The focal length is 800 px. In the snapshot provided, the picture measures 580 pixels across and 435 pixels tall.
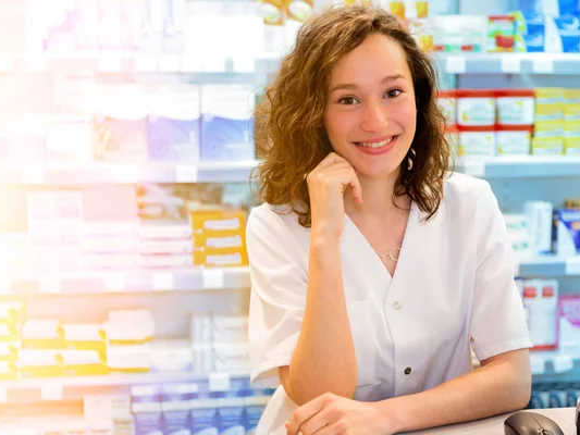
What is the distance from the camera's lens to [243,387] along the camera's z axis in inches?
121

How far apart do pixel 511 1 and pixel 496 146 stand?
0.68 metres

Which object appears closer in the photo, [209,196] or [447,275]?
[447,275]

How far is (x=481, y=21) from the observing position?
9.83 ft

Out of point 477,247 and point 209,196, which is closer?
point 477,247

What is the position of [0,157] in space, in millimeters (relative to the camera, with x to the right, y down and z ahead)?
(-1049, -219, 2898)

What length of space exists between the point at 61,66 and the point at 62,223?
565 mm

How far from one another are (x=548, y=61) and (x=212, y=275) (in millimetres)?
1470

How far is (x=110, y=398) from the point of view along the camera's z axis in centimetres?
306

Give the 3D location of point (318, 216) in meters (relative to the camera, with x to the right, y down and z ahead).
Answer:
(0.06, 0.00, 1.64)

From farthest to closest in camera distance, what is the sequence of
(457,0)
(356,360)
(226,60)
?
1. (457,0)
2. (226,60)
3. (356,360)

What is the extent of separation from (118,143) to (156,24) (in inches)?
17.7

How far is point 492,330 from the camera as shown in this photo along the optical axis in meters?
1.65

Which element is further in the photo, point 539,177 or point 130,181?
point 539,177

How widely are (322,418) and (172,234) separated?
1732 mm

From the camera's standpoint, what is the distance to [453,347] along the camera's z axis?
1.73m

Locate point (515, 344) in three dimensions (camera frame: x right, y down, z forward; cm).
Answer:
(46, 26, 162)

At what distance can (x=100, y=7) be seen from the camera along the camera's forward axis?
2874mm

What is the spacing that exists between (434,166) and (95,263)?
154 cm

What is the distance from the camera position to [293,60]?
1.79 meters

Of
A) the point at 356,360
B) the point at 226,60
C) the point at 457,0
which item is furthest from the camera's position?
the point at 457,0

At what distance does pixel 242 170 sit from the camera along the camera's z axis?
9.43 ft

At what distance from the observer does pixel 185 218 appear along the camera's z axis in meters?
3.04
